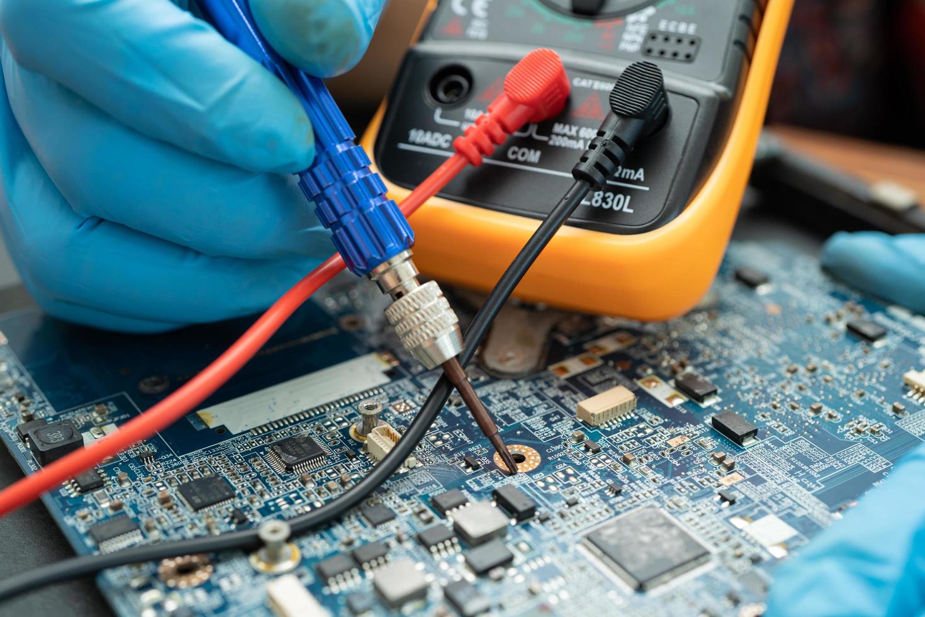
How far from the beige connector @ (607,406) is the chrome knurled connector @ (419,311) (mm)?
Estimated: 43mm.

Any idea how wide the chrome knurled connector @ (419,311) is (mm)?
About 10mm, judging by the image.

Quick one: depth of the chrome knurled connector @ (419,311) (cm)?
Approximately 22.6cm.

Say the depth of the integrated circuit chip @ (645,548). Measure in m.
The integrated circuit chip @ (645,548) sits about 0.215m away.

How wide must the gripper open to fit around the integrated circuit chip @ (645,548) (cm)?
Close to 1.3cm.

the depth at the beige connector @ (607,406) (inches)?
The camera is 9.7in from the beige connector @ (607,406).

